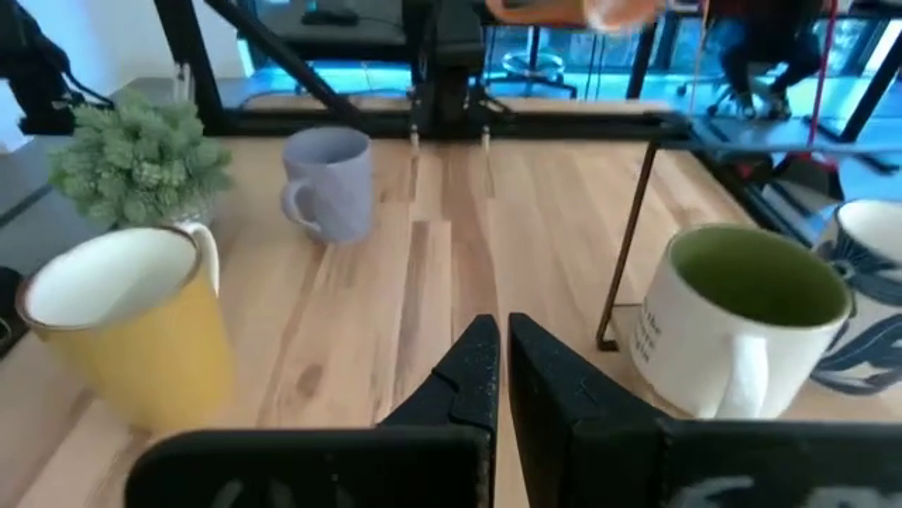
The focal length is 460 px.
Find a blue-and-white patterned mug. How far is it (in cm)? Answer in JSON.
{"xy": [860, 244], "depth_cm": 25.2}
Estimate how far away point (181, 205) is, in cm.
43.8
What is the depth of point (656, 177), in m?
0.62
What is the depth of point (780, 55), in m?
2.76
